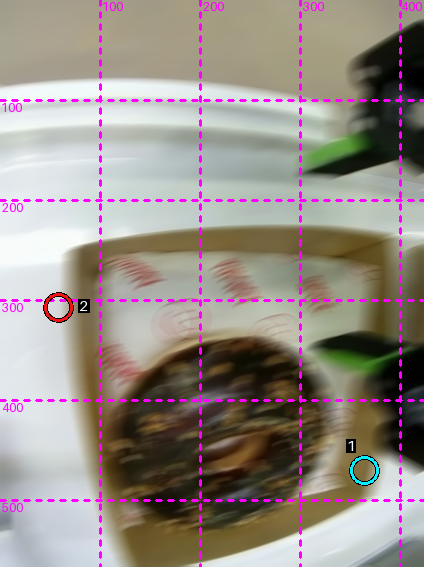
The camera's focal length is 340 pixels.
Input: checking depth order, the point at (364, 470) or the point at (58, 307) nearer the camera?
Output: The point at (58, 307)
